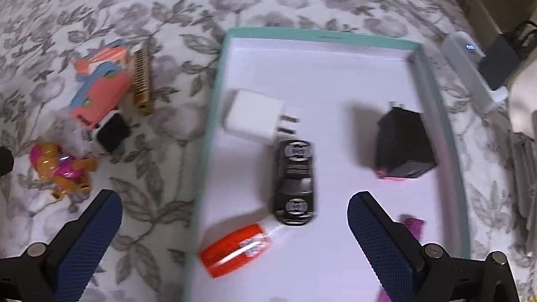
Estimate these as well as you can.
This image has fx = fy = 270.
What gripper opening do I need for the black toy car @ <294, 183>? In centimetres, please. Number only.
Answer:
2.9
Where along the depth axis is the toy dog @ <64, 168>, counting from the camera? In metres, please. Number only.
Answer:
0.224
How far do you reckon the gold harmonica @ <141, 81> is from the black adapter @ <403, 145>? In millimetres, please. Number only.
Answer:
252
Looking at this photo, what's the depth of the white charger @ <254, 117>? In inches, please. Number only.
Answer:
9.0
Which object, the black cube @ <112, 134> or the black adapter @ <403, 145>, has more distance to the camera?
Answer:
black cube
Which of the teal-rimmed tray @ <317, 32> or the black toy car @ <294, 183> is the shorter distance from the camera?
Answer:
black toy car
